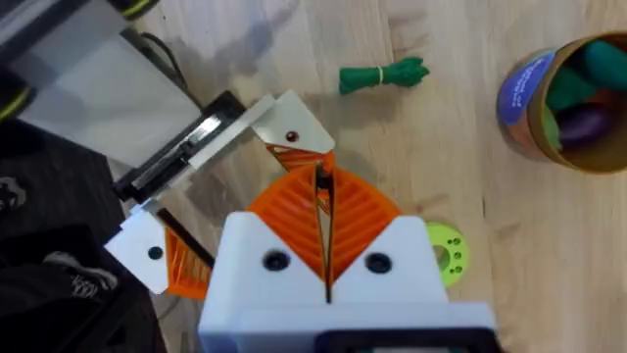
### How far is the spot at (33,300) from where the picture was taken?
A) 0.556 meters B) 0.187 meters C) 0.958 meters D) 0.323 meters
C

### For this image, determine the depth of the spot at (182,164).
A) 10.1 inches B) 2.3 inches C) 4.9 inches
A

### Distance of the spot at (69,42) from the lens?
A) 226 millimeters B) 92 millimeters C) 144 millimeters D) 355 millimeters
C

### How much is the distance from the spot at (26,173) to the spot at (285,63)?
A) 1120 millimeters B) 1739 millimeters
A

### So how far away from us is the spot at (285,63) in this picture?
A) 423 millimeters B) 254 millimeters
A

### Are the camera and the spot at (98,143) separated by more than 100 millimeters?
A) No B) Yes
B

